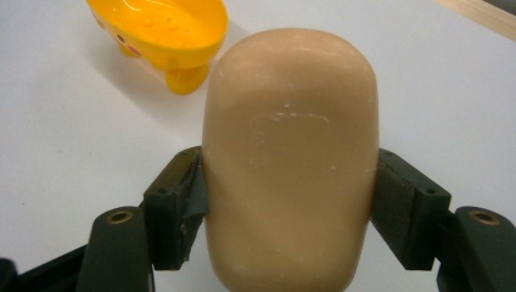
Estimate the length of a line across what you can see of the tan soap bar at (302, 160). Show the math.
Physical span ≈ 5.4 cm
Edges: (203, 160), (376, 160)
Span in the image = 376 - 203 = 173 px
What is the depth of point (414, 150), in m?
0.208
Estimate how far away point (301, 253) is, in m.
0.080
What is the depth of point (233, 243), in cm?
8.2
